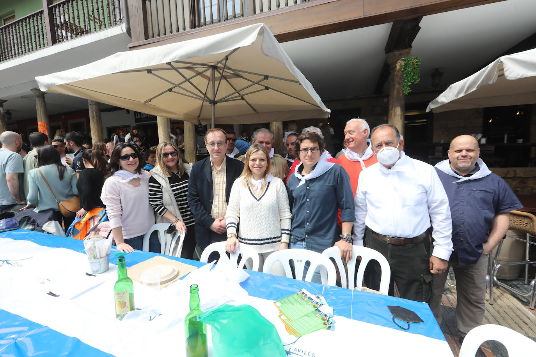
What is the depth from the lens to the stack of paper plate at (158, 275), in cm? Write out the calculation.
Opposite edges: (140, 274), (177, 274)
True span parallel to the image plane ≈ 24.5 cm
Span in pixels = 177 - 140 = 37 px
Focal length ≈ 240 px
Distance = focal length · true span / span in pixels = 240 · 24.5 / 37 = 158.9 cm
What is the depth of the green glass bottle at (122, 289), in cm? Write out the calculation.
Opposite edges: (120, 252), (124, 313)
True span parallel to the image plane ≈ 30.6 cm
Span in pixels = √((124 - 120)² + (313 - 252)²) = 61 px
Distance = focal length · true span / span in pixels = 240 · 30.6 / 61 = 120.4 cm
